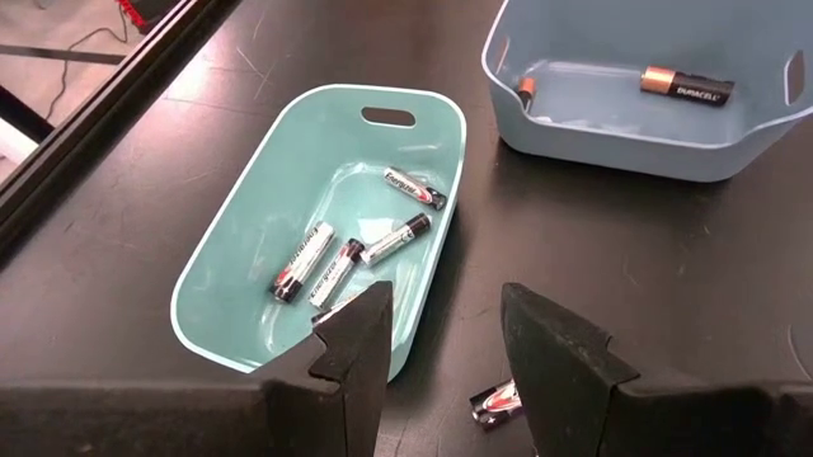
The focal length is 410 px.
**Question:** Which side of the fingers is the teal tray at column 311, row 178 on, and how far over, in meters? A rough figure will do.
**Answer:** Roughly 0.07 meters to the left.

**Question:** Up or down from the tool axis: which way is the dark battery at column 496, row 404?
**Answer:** The gripper should go down.

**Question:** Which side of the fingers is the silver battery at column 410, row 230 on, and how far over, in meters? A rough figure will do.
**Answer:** Roughly 0.01 meters to the left.

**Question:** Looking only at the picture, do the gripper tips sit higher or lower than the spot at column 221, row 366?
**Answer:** In the picture, the gripper tips appear higher than the spot at column 221, row 366.

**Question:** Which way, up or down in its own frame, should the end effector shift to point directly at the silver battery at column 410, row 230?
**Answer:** It's down in the gripper's frame.

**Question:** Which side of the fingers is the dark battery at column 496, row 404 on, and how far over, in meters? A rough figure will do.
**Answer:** Roughly 0.03 meters to the right.

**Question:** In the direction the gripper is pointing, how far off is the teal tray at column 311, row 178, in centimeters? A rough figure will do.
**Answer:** The teal tray at column 311, row 178: 15 centimeters.

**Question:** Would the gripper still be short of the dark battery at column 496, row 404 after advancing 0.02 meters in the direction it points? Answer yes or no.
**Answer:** yes

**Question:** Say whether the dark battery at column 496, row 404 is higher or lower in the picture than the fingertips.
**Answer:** The dark battery at column 496, row 404 is lower in the picture.

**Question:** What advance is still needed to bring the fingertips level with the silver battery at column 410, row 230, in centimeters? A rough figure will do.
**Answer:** Around 12 centimeters to go.

